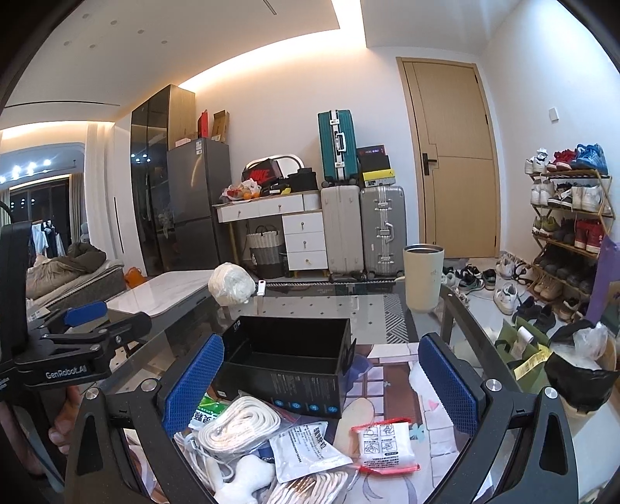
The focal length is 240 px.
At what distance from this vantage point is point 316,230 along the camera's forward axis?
75.05 inches

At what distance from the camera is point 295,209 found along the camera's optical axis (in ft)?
6.164

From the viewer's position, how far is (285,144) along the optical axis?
84.50 inches

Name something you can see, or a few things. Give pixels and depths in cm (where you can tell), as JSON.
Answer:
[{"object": "cream tumbler", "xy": [422, 277], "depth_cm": 42.3}, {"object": "open black box", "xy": [286, 361], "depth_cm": 34.6}, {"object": "white printed pouch", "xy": [305, 450], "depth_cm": 17.8}, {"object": "red-edged packet", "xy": [384, 446], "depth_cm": 17.0}, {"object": "bagged white strap", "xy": [240, 427], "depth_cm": 20.3}, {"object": "shoe rack", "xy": [570, 229]}]

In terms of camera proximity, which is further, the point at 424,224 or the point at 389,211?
the point at 424,224

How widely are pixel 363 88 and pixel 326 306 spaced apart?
227.1 cm

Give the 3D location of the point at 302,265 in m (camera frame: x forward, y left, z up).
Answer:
(2.026, 0.163, 0.029)

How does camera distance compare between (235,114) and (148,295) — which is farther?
(235,114)

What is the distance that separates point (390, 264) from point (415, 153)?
1120mm

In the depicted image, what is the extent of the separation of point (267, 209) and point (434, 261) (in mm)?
1719

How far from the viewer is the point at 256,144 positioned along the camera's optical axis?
2.200 m

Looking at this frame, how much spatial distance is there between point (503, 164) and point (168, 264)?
3.822 meters

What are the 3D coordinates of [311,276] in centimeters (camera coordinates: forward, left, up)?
(207.6, 8.5, -6.8)

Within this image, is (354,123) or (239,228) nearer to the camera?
(354,123)

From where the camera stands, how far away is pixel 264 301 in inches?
23.92

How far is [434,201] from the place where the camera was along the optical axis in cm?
204.7

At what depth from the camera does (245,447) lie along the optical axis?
0.180 meters

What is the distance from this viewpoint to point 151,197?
2.158 meters
